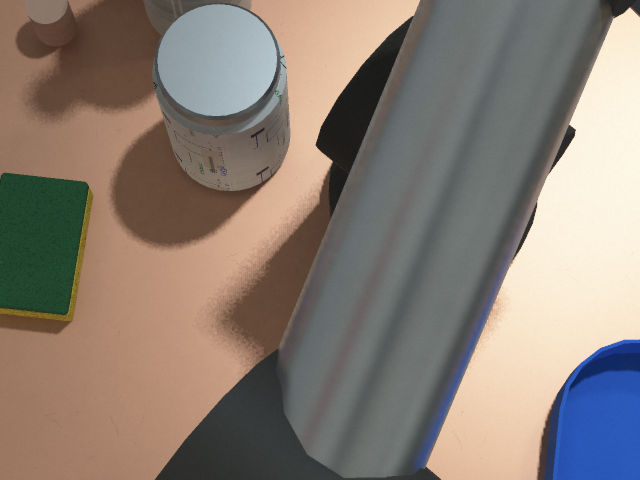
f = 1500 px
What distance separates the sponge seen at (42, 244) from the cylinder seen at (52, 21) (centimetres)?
~15.3 centimeters
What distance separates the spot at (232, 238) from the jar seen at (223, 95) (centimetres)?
~15.2 centimeters
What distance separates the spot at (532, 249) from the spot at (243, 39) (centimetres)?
~25.5 centimeters
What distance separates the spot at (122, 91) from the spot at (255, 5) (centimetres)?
~11.2 centimeters
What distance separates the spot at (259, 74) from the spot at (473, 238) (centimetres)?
~29.7 centimeters
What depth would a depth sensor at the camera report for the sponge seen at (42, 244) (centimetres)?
~98.6 centimeters
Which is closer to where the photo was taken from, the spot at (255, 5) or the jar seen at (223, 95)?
the jar seen at (223, 95)
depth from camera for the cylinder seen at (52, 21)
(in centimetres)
~101.2 centimeters
